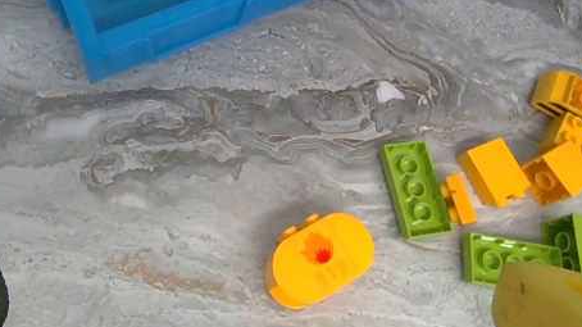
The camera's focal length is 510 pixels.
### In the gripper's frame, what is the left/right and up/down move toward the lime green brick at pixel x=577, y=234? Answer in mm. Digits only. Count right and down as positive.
212, 140

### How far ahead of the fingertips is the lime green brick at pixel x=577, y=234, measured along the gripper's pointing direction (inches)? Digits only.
7.2

